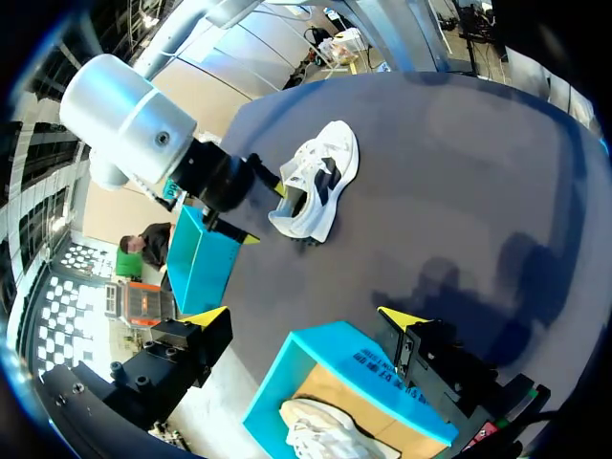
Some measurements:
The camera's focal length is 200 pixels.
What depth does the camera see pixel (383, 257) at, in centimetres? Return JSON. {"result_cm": 33.8}
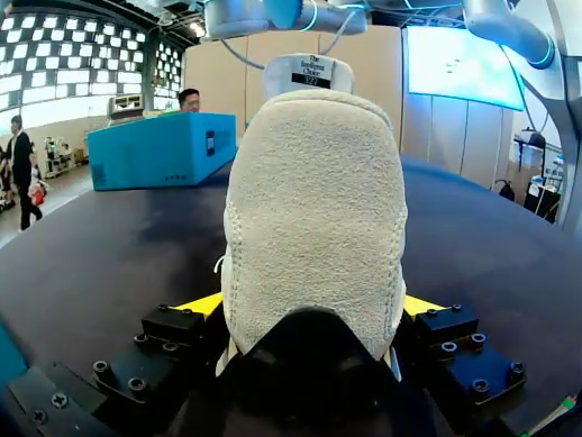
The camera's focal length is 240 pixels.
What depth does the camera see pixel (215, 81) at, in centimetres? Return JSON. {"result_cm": 218.1}
